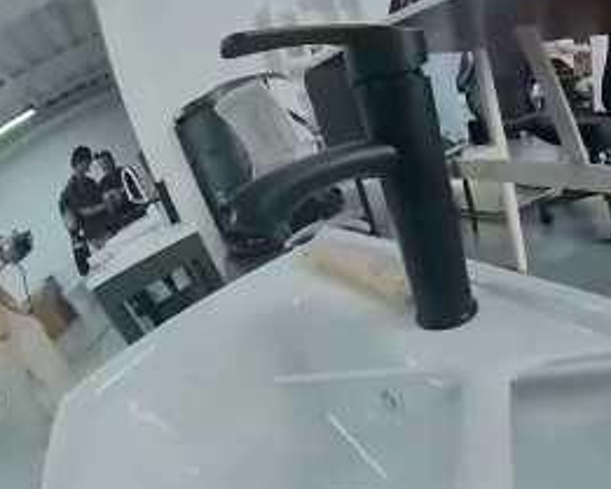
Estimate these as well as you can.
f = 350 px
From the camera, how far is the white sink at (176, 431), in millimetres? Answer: I'd estimate 266mm.
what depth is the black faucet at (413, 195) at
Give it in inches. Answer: Roughly 7.5in from the viewpoint.
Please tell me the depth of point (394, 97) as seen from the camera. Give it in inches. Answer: It's about 7.1in away.
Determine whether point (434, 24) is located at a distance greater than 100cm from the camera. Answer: No
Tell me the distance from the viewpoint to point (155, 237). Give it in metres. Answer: 1.512m.
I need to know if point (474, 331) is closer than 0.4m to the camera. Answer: Yes
